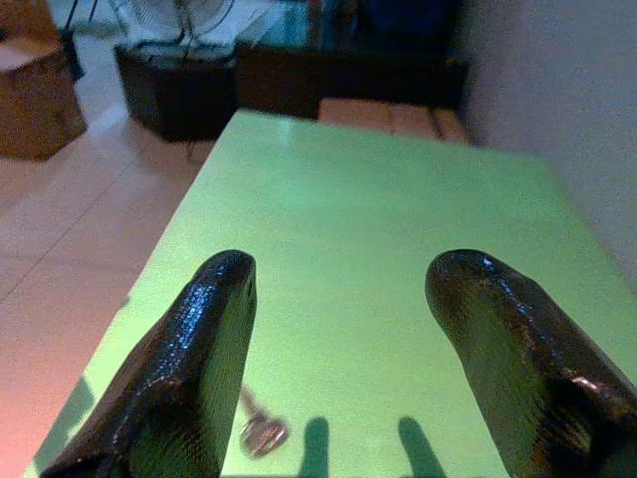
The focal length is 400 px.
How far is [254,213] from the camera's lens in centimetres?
41.1

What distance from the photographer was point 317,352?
29.7 cm

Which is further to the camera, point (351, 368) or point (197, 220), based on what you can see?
point (197, 220)

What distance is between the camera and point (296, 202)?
17.06 inches

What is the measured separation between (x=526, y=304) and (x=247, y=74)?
948 mm

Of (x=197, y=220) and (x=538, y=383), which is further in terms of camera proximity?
(x=197, y=220)

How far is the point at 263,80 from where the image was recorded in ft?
3.019

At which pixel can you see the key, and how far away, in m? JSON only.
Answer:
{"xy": [261, 430], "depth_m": 0.252}

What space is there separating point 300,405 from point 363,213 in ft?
0.728

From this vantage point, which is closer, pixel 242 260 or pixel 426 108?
pixel 242 260

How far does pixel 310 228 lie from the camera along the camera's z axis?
0.403 meters

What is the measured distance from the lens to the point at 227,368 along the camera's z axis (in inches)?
2.94

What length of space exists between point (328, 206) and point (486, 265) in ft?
1.150

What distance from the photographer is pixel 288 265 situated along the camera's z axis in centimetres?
36.1

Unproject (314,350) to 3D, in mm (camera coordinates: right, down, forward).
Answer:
(-4, 82, 297)

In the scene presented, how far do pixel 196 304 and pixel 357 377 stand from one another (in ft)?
0.767

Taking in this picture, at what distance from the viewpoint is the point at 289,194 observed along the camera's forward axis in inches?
17.45

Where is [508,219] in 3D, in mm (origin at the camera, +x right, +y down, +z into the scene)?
(212, -20, 452)
